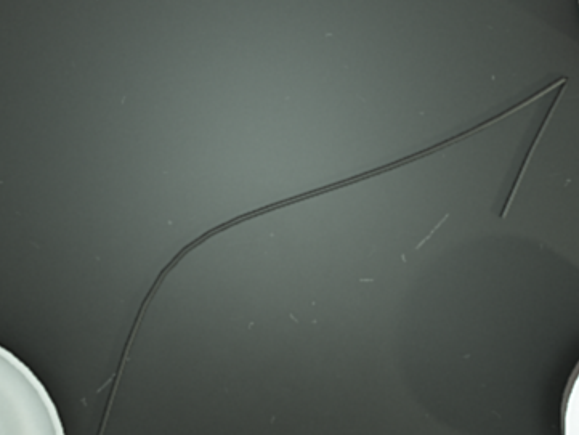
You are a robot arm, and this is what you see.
How far are the surface at x=321, y=284 and the surface at x=382, y=153 from each other in inches? Leave out the unit.
2.9
please estimate depth for the surface at x=145, y=55
Measure in inches. Leave out the unit.
13.0
I'd like to know the distance between the surface at x=151, y=196 and the surface at x=220, y=48. Measure in inches. Leave out the unit.
3.2
What is the distance between the camera and the surface at x=321, y=284 in inches? Leave out the unit.
13.3
